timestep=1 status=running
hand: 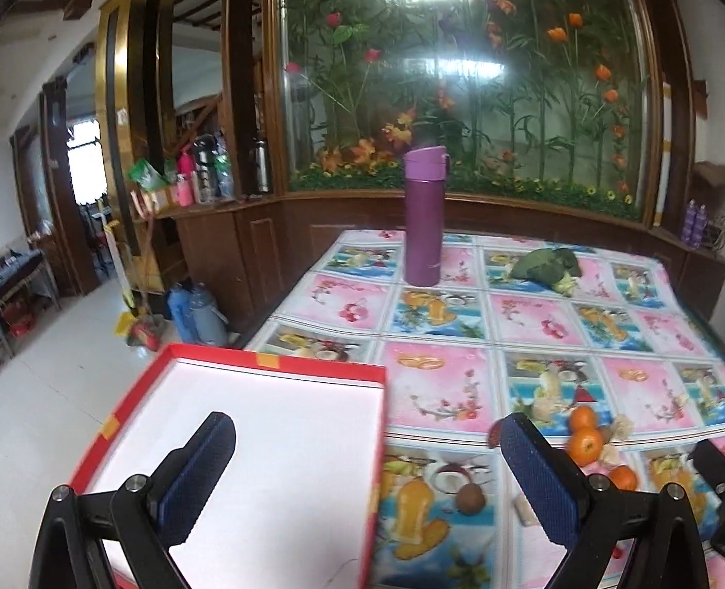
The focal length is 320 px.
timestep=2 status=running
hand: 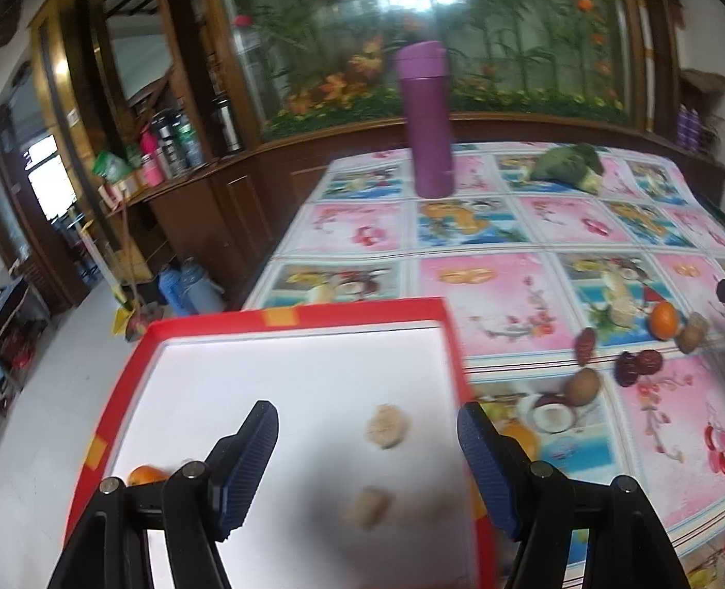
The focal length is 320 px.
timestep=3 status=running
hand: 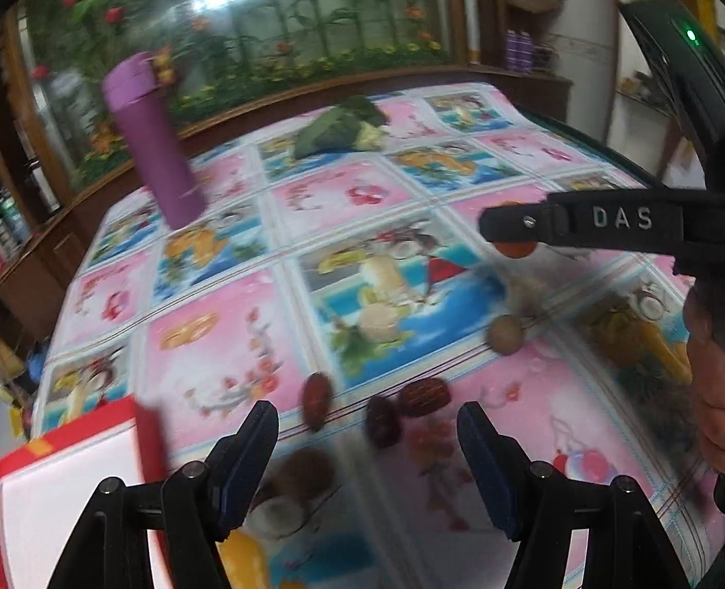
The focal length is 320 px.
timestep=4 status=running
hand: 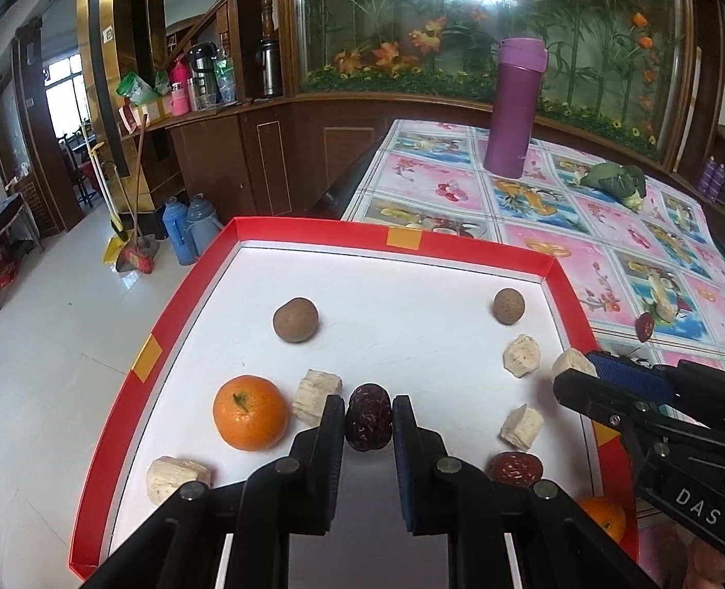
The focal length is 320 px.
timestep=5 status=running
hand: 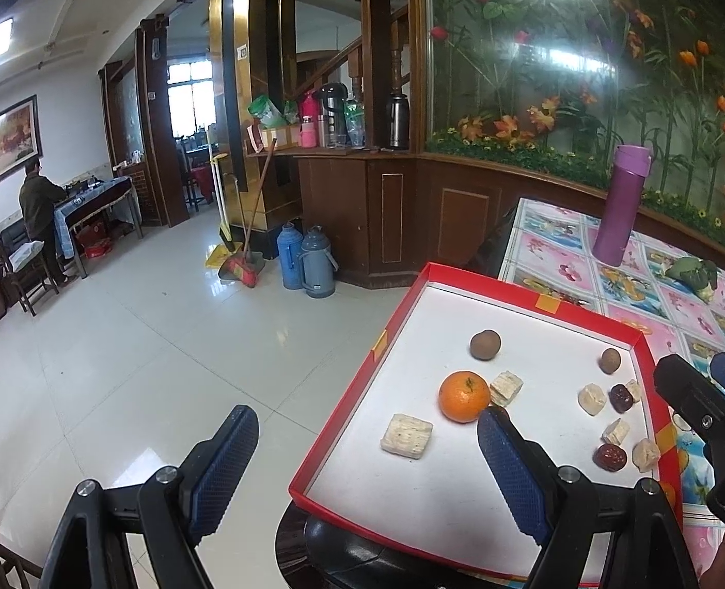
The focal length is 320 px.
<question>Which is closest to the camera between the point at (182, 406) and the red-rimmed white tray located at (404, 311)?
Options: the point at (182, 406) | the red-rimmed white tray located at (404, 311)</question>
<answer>the red-rimmed white tray located at (404, 311)</answer>
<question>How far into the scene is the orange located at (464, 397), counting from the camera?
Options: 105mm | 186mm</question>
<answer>186mm</answer>
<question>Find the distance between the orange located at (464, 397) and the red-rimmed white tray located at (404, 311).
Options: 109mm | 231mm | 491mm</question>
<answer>109mm</answer>
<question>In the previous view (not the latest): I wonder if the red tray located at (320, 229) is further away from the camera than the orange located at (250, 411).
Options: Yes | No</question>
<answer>Yes</answer>
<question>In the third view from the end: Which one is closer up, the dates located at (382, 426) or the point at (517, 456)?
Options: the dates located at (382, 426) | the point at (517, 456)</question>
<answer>the point at (517, 456)</answer>
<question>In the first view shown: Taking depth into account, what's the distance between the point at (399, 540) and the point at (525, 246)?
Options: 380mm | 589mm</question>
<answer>589mm</answer>
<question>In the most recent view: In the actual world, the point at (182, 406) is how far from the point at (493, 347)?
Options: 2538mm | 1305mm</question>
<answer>1305mm</answer>
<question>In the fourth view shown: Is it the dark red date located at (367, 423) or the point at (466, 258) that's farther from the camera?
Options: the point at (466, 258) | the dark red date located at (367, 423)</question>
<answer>the point at (466, 258)</answer>
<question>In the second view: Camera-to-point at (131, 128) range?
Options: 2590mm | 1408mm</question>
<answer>1408mm</answer>
